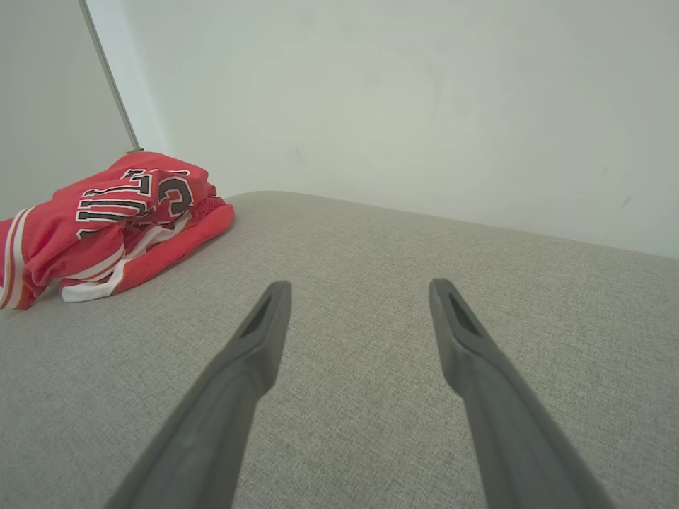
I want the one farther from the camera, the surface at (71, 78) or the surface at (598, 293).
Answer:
The surface at (71, 78) lies farther out.
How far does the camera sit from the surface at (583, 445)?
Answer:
Depth: 14.4 cm.
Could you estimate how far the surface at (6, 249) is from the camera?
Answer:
It's roughly 35.2 cm from the lens.
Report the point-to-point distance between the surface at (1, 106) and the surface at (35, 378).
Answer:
Best guess: 83.1 cm.
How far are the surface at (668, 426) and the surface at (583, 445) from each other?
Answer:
approx 4.5 cm
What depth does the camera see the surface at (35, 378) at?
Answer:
Its depth is about 28.2 cm.
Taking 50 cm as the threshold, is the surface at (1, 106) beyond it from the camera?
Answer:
Yes
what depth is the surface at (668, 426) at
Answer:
Its depth is about 14.2 cm.
